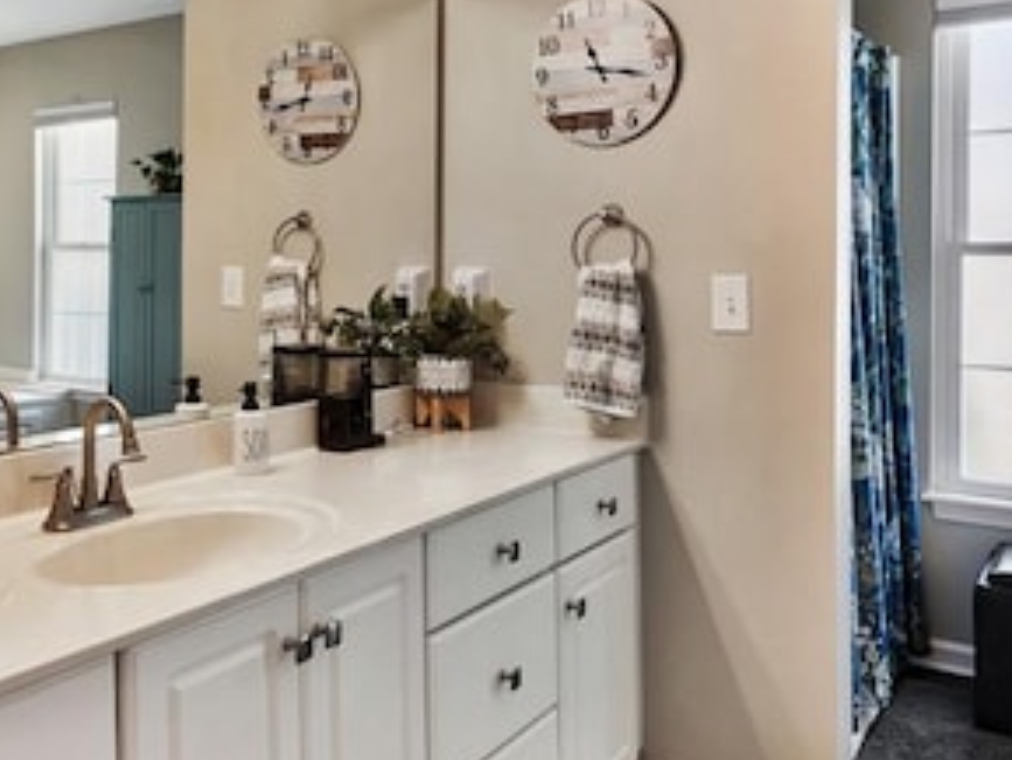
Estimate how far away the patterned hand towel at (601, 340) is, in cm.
237.7
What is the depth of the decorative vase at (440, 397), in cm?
258.4
